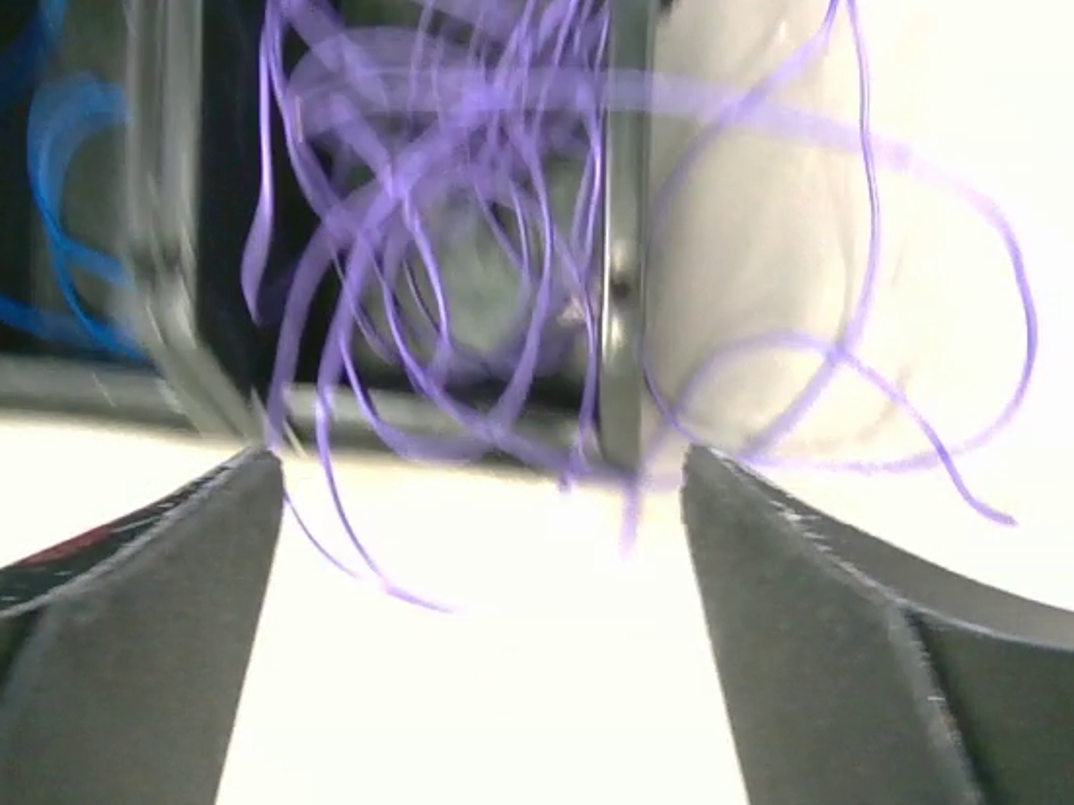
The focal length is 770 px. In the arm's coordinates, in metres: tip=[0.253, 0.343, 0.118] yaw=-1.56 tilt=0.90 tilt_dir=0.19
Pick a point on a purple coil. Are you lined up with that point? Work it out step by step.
Purple coil: at (498, 51)
Spot straight below the gripper: (532, 436)
Gap right in the picture ~ -0.018 m
Gap up in the picture ~ 0.120 m
Picture right, in the arm's axes = (cos(yaw), sin(yaw)) = (cos(-1.56), sin(-1.56)) = (0.011, -1.000)
Picture up, in the arm's axes = (-sin(yaw), cos(yaw)) = (1.000, 0.011)
Move = gap right * picture right + gap up * picture up = -0.018 * (0.011, -1.000) + 0.120 * (1.000, 0.011) = (0.120, 0.019) m
Target = tip + move = (0.253, 0.343) + (0.120, 0.019) = (0.373, 0.362) m
Length of the move = sqrt(0.120**2 + 0.019**2) = 0.121 m
Lined up (within 0.02 m)? 0.121 >= 0.02, so no
